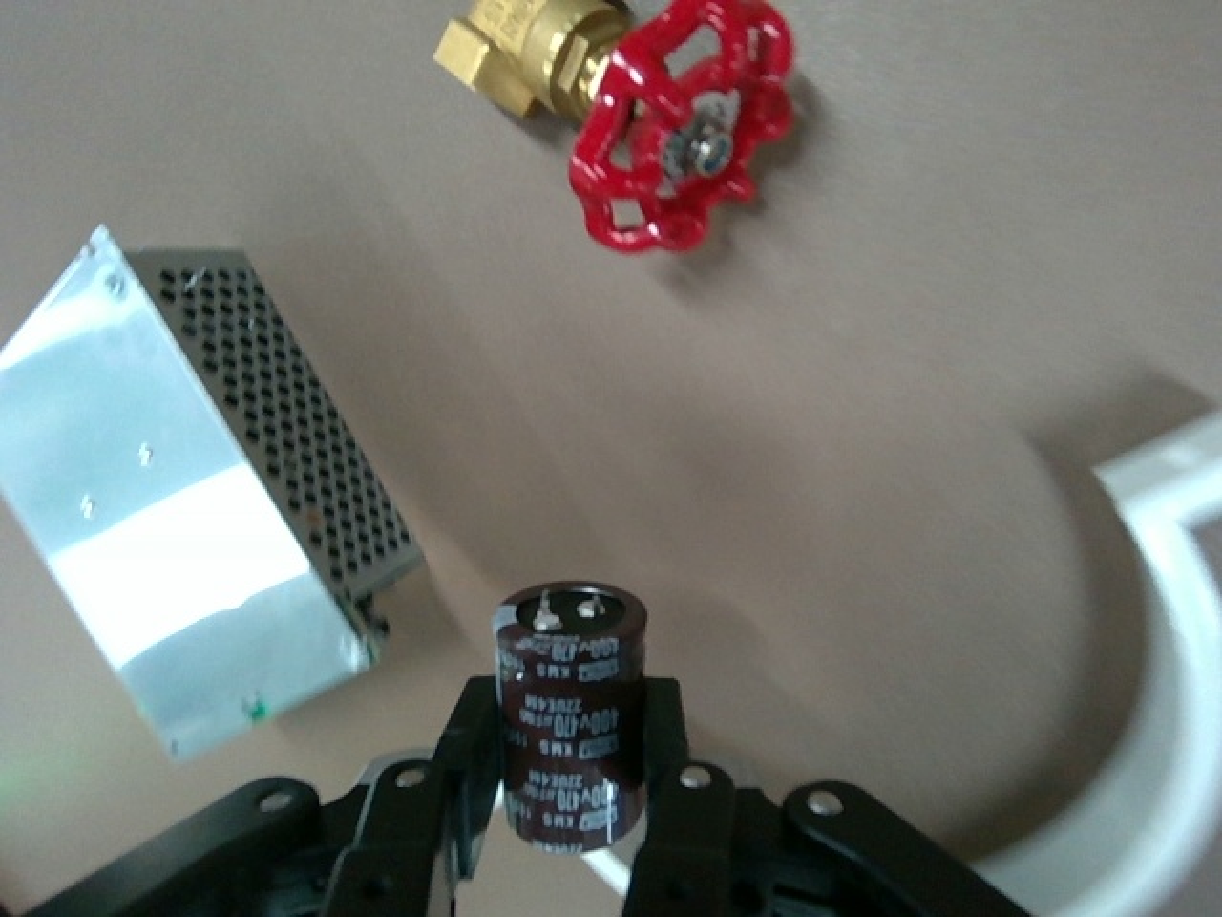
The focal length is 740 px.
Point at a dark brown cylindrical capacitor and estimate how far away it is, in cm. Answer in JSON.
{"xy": [569, 717], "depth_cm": 13.6}
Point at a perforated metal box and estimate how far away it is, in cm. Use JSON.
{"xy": [193, 497], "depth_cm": 19.6}
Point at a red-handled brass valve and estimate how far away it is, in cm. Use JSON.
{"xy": [678, 115], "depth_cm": 12.4}
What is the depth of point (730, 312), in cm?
17.3
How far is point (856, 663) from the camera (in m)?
0.184
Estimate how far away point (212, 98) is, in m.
0.207
